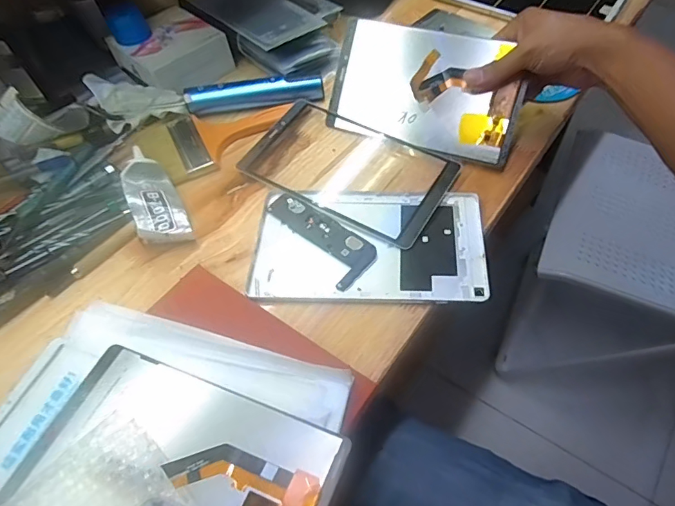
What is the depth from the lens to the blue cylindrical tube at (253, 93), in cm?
51.3
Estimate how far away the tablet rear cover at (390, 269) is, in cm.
42.4
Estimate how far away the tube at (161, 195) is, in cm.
43.3
